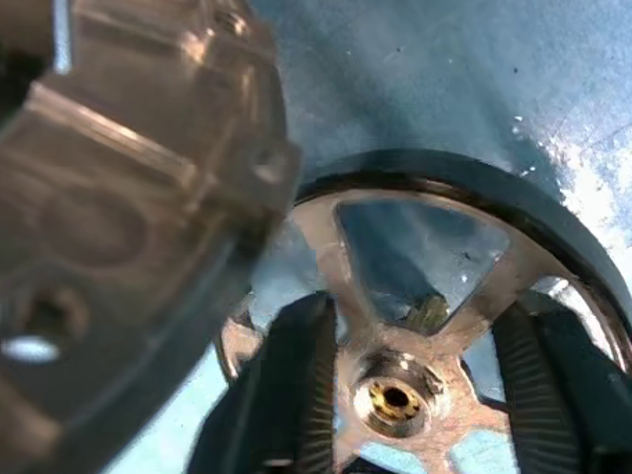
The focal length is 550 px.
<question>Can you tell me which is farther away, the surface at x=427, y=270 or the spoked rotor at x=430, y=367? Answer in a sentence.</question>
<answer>In this photo, of the surface at x=427, y=270 and the spoked rotor at x=430, y=367, the more distant one is the surface at x=427, y=270.</answer>
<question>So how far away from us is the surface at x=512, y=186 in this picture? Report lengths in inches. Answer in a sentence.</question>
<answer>The estimated depth of the surface at x=512, y=186 from the camera is 3.4 in.</answer>
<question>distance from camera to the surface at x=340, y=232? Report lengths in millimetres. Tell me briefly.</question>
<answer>The surface at x=340, y=232 sits 97 mm from the camera.</answer>
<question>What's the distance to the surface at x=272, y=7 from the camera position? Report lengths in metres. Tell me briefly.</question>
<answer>The surface at x=272, y=7 is at a depth of 0.099 m.</answer>
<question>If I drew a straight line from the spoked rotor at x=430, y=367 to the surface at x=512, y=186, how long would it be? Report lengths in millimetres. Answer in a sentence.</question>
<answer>The real-world distance between the spoked rotor at x=430, y=367 and the surface at x=512, y=186 is approximately 36 mm.</answer>
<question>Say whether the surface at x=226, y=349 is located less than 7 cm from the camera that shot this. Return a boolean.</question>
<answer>false</answer>
